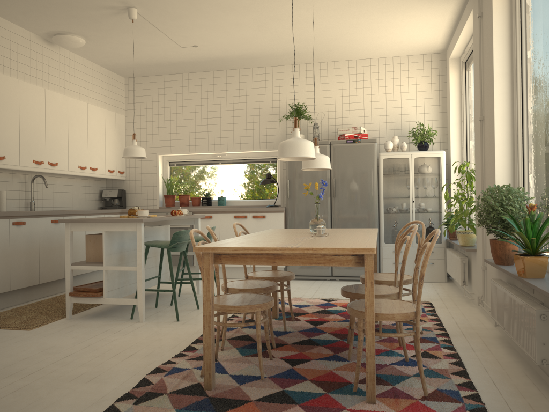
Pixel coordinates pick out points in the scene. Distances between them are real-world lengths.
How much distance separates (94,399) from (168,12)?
12.3ft

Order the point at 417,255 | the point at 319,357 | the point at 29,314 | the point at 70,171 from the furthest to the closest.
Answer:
the point at 70,171 → the point at 29,314 → the point at 417,255 → the point at 319,357

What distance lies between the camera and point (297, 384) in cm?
252

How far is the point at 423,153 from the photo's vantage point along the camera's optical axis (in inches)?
227

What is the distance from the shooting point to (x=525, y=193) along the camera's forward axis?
126 inches

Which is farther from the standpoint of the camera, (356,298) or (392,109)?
(392,109)

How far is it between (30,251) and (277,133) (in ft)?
11.2

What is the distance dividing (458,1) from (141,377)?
14.2ft

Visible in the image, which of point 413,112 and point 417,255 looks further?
point 413,112

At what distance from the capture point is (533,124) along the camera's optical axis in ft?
10.7

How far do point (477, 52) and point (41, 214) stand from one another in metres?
4.53

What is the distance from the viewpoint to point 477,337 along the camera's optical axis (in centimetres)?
339

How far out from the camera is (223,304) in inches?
103

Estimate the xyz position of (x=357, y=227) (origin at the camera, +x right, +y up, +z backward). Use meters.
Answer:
(1.03, -0.31, -5.86)

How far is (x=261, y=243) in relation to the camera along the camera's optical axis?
8.24ft

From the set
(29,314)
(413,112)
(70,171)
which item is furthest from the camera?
(413,112)

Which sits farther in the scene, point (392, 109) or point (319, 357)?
point (392, 109)

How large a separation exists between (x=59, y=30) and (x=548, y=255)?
16.8 ft

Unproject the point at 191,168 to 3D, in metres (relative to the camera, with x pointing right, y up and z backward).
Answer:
(-1.23, 0.50, -7.09)

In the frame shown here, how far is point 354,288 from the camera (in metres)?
3.07

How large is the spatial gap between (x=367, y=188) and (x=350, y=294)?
10.2ft

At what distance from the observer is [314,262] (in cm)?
237

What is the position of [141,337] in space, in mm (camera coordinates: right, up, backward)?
(-976, -994, -3499)
